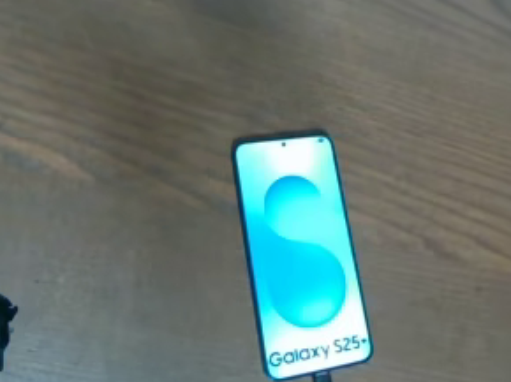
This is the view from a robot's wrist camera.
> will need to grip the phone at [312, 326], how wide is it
7.5 centimeters.
